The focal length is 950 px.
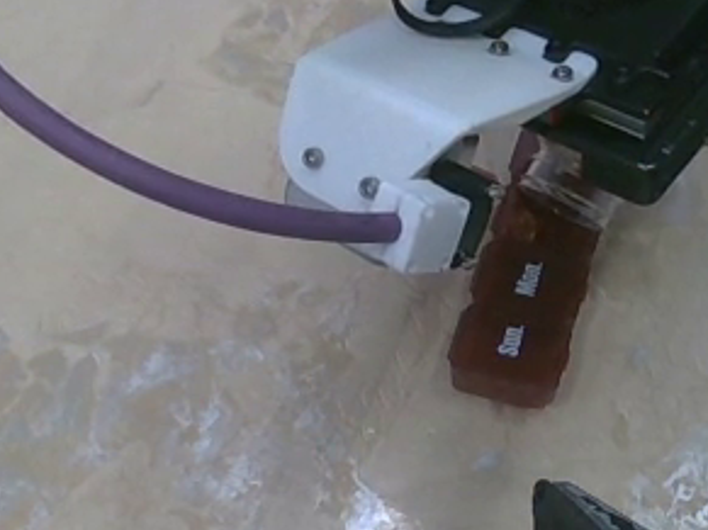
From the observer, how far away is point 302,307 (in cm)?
37.6

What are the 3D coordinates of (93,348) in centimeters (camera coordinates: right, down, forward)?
(-10.4, 3.4, 37.4)

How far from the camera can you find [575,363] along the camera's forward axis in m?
0.35

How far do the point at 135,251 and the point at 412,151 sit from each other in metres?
0.20

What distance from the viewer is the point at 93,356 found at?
37.3cm

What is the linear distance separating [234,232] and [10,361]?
0.10 metres

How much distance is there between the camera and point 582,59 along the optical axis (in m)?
0.26

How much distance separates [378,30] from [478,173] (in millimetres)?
54

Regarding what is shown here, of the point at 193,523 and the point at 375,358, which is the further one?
the point at 375,358

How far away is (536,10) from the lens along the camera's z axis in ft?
0.87

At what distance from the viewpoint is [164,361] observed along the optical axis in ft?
1.21

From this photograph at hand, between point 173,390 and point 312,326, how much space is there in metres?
0.06

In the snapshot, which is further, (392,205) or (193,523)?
(193,523)

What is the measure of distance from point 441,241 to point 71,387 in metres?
0.19

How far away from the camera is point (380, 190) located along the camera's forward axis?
23.3 cm

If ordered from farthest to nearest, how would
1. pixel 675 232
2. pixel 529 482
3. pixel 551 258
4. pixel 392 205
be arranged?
pixel 675 232 > pixel 551 258 > pixel 529 482 > pixel 392 205

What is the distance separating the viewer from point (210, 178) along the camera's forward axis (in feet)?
1.36

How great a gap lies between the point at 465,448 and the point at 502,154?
0.434 feet

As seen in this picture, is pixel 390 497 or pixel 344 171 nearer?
pixel 344 171

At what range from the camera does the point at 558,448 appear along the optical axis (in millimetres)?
336

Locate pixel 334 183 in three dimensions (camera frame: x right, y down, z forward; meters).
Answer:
(-0.005, -0.021, 0.250)

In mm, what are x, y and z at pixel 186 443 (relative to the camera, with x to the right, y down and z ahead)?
(-63, 67, 349)

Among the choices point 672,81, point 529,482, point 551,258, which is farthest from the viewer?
point 551,258
